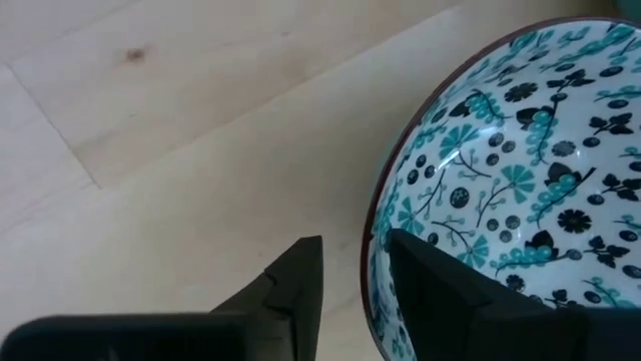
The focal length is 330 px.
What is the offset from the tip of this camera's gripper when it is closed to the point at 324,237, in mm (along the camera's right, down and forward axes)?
(-10, 4, 32)

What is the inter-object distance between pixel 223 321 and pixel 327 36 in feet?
0.376

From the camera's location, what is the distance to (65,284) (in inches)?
4.81

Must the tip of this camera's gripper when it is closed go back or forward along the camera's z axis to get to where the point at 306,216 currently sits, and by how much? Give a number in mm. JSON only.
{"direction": "forward", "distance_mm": 28}

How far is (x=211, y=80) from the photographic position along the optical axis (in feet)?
0.390

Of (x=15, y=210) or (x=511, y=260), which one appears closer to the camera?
(x=15, y=210)

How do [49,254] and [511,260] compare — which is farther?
[511,260]

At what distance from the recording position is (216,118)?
0.400ft

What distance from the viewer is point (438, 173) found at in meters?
0.132

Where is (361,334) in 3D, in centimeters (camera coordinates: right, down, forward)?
(1.8, 7.2, 15.5)

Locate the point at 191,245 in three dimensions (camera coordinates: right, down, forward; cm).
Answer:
(-5.3, 2.5, 12.9)

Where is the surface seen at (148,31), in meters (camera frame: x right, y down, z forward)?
(-0.060, -0.053, 0.111)

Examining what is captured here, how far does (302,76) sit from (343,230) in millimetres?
66

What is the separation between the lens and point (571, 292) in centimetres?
13.1

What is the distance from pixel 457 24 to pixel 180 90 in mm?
114

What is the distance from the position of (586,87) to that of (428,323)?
3.74 inches

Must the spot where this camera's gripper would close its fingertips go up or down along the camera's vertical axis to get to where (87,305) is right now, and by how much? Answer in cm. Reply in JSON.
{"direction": "down", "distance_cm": 2.8}

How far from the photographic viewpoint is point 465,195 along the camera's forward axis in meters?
0.138

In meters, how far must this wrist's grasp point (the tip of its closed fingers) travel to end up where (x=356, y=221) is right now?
0.034

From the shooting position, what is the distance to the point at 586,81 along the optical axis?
104 mm

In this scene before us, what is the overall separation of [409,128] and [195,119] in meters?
0.082

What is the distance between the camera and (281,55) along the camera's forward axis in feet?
0.401

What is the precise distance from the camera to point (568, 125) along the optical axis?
122 millimetres

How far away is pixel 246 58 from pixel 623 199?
0.152m
